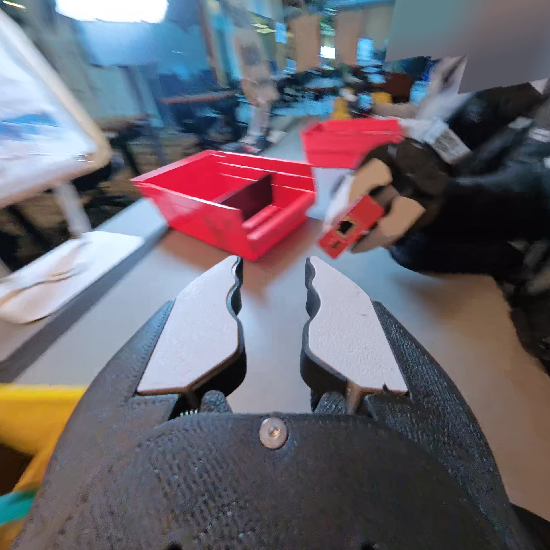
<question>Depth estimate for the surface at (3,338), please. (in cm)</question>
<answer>about 31.9 centimetres</answer>
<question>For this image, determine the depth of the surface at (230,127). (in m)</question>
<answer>about 4.061 metres</answer>
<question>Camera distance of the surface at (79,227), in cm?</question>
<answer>about 45.5 centimetres</answer>
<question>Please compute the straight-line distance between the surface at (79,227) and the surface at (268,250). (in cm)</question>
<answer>about 37.8 centimetres</answer>
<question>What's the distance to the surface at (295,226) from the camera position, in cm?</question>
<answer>about 45.8 centimetres</answer>
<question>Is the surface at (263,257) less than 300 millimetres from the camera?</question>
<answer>no</answer>
